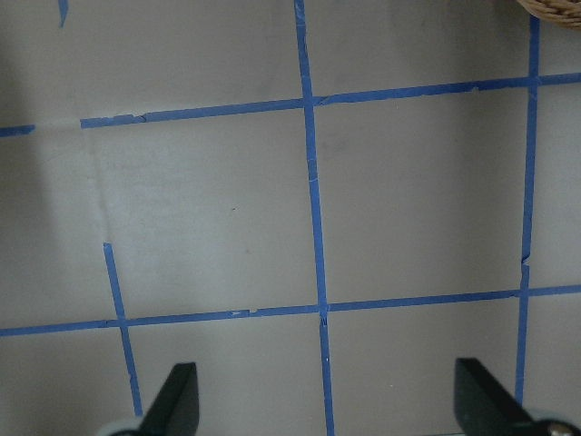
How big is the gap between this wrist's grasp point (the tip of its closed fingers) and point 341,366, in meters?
0.388

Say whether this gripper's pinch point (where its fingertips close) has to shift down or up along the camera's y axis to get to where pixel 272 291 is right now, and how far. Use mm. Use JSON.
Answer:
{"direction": "down", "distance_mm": 29}

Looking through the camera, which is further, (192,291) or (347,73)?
(192,291)

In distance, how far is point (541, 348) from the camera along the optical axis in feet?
1.682

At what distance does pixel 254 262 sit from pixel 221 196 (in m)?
0.086

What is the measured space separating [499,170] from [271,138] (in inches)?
9.92

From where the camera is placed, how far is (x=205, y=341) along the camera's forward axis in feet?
1.706

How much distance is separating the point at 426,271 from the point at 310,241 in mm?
139

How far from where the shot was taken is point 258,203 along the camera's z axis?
47.7 centimetres

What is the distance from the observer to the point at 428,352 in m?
0.517

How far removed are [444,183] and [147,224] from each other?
338mm

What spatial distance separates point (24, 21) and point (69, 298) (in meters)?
0.311

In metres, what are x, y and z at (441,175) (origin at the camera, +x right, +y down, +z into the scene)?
(0.164, -0.047, 0.465)

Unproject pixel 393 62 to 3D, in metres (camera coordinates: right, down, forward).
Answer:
(0.105, -0.162, 0.438)

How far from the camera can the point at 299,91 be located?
44.7 centimetres

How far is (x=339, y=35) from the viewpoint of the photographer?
0.434 m

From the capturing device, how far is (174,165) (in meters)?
0.469

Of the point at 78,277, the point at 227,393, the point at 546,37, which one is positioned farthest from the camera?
the point at 227,393

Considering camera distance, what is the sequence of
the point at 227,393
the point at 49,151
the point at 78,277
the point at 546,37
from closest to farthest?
the point at 546,37 < the point at 49,151 < the point at 78,277 < the point at 227,393

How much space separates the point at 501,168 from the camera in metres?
0.462

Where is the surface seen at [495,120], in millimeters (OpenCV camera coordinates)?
(216, -104, 450)

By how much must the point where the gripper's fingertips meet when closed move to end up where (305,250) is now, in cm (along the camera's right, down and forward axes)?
(0.3, -2.0, 32.9)

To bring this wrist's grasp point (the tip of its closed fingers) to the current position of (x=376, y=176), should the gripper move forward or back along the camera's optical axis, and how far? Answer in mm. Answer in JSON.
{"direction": "forward", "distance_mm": 307}

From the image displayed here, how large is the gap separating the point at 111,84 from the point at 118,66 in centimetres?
2.0

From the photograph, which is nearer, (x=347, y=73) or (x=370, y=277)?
(x=347, y=73)

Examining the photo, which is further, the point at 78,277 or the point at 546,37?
the point at 78,277

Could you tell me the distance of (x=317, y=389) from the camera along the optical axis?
53.3 centimetres
